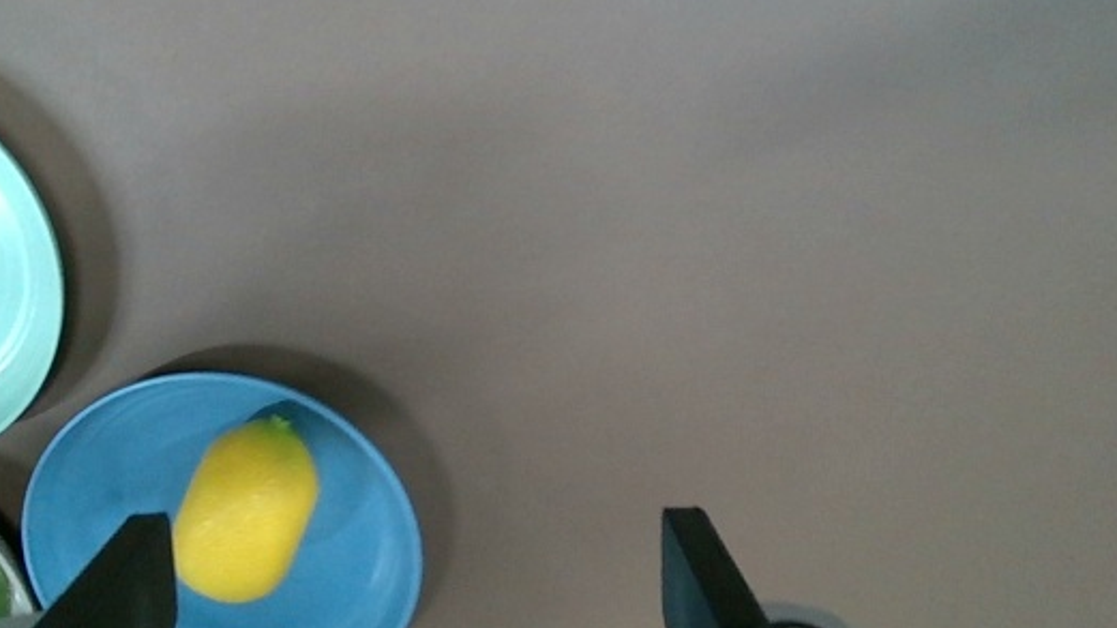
Of the two upright gridlines in a rule-of-thirds overlay, which one, left or right, is more distant from the lemon?
Options: right | left
right
If the lemon were shoved to the right across the picture, would it head toward the middle or the edge?
Options: the middle | the edge
the middle
